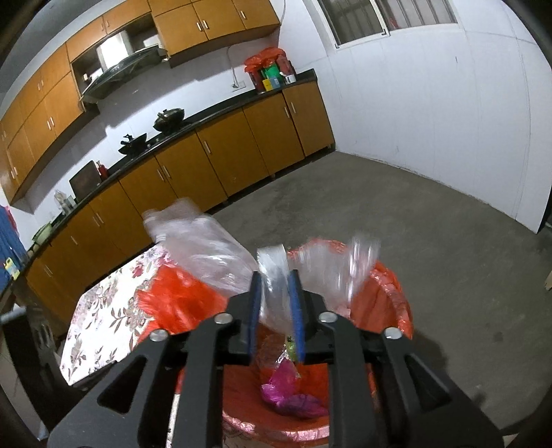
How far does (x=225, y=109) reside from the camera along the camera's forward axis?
4.791 feet

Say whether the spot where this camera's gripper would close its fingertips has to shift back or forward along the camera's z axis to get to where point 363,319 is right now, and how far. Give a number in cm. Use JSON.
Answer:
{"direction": "forward", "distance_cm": 18.2}

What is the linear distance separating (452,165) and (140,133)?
8.448 feet

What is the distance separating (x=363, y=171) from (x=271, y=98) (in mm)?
951

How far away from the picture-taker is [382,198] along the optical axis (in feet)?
3.820

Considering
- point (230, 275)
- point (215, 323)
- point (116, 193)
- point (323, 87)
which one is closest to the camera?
point (215, 323)

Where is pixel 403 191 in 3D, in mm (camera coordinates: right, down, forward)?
(793, -205, 1136)

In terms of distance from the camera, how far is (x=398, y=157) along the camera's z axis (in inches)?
51.63

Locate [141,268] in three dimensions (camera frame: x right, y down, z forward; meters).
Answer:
(-0.365, 0.120, 0.488)

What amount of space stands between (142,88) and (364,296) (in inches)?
93.55

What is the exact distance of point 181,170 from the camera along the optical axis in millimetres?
1526

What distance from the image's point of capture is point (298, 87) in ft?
5.148

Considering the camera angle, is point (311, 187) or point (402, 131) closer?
point (402, 131)

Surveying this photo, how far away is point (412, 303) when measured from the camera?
0.618 metres

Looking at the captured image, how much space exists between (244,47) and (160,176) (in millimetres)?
1627

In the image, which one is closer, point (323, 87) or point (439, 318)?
point (439, 318)

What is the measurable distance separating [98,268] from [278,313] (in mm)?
2231

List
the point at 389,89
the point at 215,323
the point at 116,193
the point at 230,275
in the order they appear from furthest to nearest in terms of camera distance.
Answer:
the point at 116,193, the point at 389,89, the point at 230,275, the point at 215,323

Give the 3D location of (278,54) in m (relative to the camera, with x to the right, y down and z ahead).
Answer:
(0.034, -1.704, 1.641)

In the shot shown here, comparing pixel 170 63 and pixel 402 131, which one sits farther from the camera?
pixel 170 63

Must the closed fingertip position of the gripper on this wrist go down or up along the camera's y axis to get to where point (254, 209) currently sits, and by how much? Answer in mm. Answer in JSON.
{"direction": "up", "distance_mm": 146}

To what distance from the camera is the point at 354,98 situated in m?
1.351

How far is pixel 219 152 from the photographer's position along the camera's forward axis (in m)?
1.587

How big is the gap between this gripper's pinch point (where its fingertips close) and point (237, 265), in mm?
28

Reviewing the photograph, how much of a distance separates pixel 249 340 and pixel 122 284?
0.580m

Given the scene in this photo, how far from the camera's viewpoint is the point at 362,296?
298 mm

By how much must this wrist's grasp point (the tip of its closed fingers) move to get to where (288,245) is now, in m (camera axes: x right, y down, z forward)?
(0.071, 0.081, 1.020)
